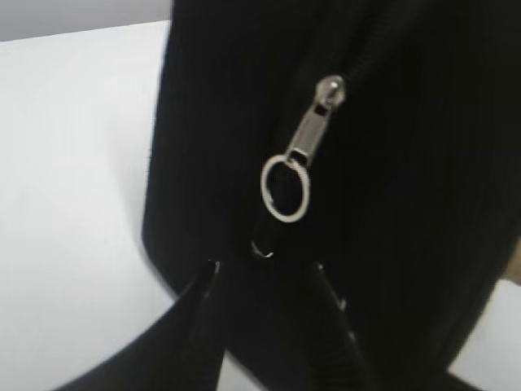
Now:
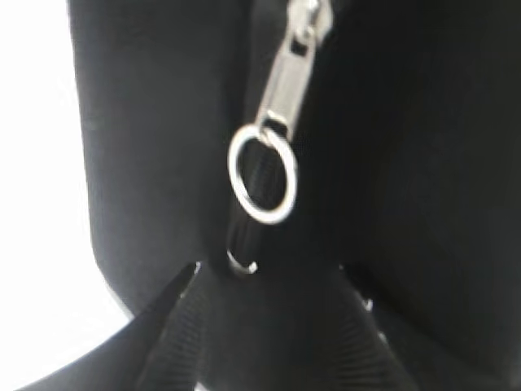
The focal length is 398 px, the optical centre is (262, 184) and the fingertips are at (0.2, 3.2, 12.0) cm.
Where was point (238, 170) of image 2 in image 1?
[268, 184]
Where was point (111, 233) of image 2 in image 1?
[160, 224]
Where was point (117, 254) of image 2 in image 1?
[163, 241]
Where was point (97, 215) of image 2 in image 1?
[151, 209]
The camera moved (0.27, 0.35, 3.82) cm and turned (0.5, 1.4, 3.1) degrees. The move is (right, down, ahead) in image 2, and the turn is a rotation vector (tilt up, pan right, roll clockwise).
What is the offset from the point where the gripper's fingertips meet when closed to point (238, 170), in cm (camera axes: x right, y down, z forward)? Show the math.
Match in image 1: (268, 184)
Lens distortion: small, but there's too little parallax to triangulate reliably
Depth ≈ 11.4 cm
Right of the camera = (x − centre x) × depth / focal length = (238 − 262) × 11.4 / 398 = -0.7 cm
Down from the camera = (y − centre y) × depth / focal length = (170 − 184) × 11.4 / 398 = -0.4 cm
From the fingertips = (right, down, depth) − fingertips = (-0.7, -0.4, 11.4) − (0.2, 3.2, 12.0) = (-0.9, -3.6, -0.6) cm
Would the fingertips close on that exact spot? no
